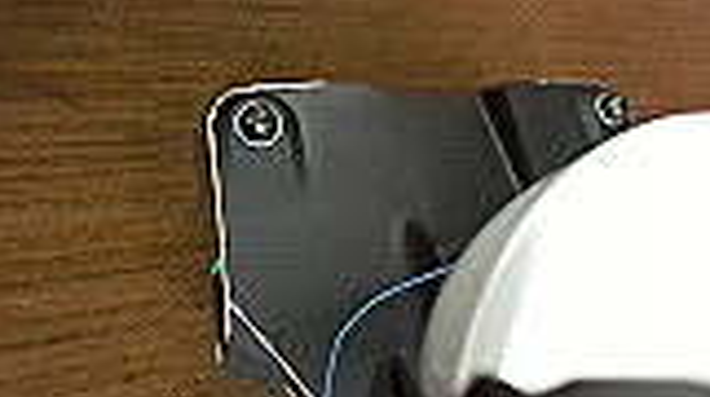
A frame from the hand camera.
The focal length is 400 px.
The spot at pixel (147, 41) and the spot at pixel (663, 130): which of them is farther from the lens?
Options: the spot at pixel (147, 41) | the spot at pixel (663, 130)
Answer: the spot at pixel (147, 41)
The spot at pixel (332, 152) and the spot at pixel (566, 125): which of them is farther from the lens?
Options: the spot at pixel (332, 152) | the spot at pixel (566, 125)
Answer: the spot at pixel (566, 125)
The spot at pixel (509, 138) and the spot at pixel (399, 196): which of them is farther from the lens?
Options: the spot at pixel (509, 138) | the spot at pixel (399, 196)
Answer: the spot at pixel (509, 138)
